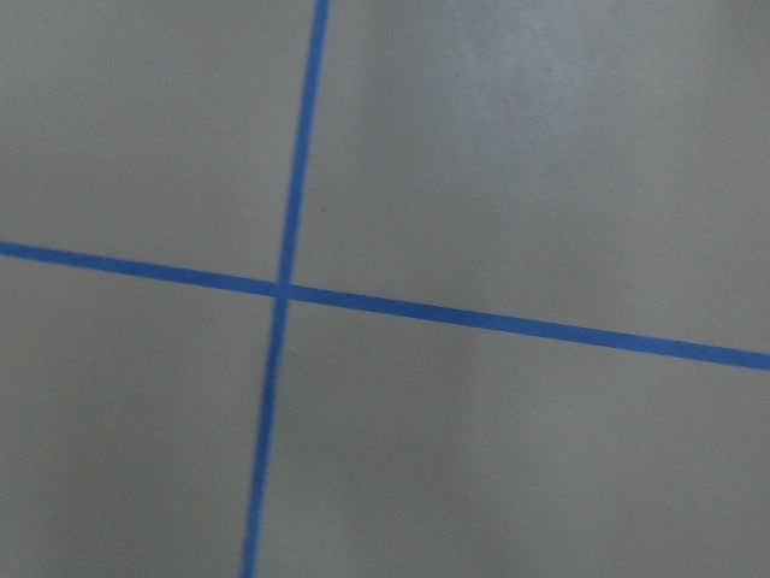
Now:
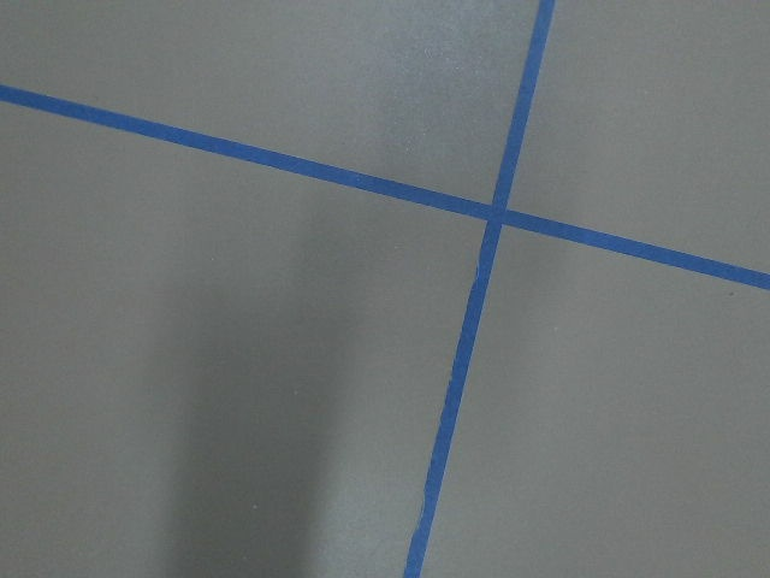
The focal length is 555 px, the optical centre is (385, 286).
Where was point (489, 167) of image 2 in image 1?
out of view
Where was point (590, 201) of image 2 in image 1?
out of view
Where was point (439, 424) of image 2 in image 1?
out of view
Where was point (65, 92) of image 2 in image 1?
[449, 298]
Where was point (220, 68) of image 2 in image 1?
[601, 255]
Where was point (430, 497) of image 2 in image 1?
out of view
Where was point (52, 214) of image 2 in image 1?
[453, 422]
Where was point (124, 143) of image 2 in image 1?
[514, 344]
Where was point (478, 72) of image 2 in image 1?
out of view
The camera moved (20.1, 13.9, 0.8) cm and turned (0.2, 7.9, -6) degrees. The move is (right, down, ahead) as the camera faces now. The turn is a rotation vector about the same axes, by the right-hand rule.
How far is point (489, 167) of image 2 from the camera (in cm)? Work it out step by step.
In image 1: out of view, so can't triangulate
Depth by eye ≈ 37.7 cm
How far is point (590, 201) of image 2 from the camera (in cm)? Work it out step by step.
In image 1: out of view, so can't triangulate
Depth by eye ≈ 38.0 cm
